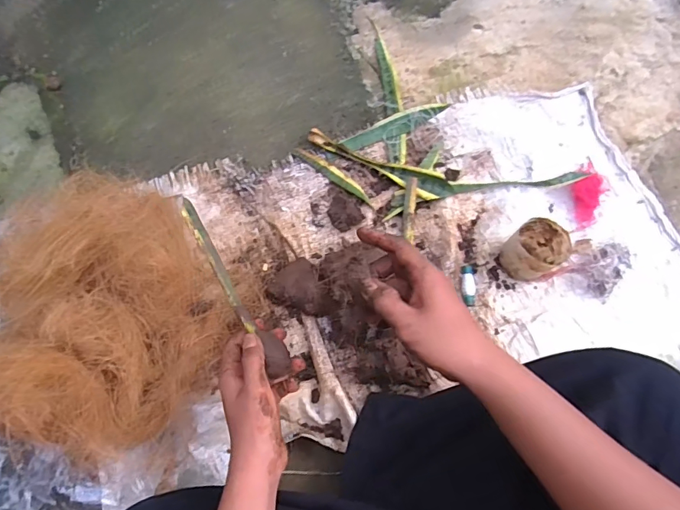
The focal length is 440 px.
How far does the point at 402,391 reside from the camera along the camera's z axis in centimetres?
61.2

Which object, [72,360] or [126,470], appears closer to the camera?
[72,360]

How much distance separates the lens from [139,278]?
530mm

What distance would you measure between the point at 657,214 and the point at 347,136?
0.491 metres

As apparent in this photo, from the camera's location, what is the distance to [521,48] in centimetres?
77.9

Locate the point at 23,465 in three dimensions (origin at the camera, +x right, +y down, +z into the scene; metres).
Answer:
(-0.402, 0.267, 0.555)

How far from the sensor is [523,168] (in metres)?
0.703

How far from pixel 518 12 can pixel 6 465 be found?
3.422 ft

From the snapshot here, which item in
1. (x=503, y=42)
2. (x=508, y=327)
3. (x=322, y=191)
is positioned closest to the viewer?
(x=508, y=327)

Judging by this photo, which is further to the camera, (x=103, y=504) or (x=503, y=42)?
(x=503, y=42)

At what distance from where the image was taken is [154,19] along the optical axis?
2.692 feet

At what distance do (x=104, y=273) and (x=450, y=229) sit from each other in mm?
482

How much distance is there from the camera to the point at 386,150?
0.727m

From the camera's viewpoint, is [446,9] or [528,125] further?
[446,9]

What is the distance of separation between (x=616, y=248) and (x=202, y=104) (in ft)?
2.278

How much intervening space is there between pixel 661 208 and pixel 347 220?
47.8 centimetres

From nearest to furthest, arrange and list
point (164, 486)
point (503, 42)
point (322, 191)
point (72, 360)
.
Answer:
point (72, 360) < point (164, 486) < point (322, 191) < point (503, 42)

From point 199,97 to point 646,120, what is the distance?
0.737 meters

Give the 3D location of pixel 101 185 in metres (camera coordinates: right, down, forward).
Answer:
(-0.330, -0.096, 0.604)

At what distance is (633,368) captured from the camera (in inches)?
17.49

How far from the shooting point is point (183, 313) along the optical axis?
1.882ft

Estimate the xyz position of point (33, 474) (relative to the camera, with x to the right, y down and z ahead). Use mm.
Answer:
(-394, 282, 561)

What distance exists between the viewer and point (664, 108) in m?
0.726
